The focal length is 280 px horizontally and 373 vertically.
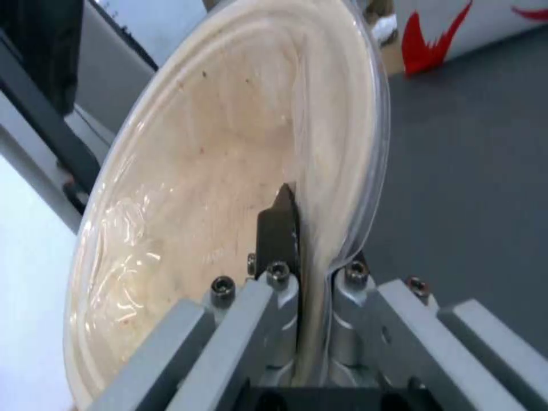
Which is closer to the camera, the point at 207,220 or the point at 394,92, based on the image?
the point at 207,220

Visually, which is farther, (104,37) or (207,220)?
(104,37)

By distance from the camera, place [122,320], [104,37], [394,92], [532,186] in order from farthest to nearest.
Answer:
[104,37] > [394,92] > [532,186] > [122,320]

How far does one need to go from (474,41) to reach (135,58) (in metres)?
1.461

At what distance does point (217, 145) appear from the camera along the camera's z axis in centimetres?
21.2

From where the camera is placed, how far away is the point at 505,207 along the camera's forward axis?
0.283m

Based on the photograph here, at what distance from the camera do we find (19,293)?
51.6cm

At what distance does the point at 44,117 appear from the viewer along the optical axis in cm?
60.7

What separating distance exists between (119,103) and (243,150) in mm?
1683

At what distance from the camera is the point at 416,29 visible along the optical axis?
476 mm

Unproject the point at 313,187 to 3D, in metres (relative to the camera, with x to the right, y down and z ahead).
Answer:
(0.018, -0.006, 0.127)

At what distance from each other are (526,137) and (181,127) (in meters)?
0.371

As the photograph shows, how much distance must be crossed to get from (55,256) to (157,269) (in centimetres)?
49.0

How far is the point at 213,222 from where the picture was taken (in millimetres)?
206

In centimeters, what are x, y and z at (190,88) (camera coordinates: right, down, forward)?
(-5.9, -6.4, 20.1)

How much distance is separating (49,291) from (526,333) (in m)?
0.720

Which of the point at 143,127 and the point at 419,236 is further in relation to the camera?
the point at 419,236

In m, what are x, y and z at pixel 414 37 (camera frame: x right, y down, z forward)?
(0.248, -0.223, 0.488)

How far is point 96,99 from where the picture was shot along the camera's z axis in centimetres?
152.5

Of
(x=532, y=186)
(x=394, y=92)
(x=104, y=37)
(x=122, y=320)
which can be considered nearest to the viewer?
(x=122, y=320)

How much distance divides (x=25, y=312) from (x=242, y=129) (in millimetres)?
583

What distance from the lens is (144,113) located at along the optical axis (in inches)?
8.26

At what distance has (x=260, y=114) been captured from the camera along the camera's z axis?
0.637 ft
